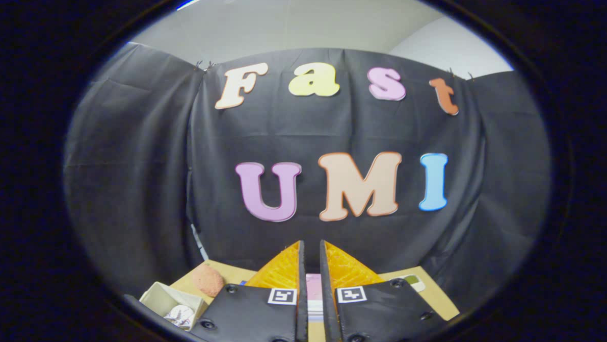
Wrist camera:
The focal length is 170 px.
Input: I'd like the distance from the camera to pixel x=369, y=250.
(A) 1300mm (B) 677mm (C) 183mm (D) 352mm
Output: (B) 677mm
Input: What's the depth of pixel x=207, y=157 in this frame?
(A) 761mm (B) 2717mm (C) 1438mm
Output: (A) 761mm
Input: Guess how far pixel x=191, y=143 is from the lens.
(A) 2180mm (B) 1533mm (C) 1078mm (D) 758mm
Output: (D) 758mm
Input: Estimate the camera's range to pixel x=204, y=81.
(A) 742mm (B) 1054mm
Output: (A) 742mm
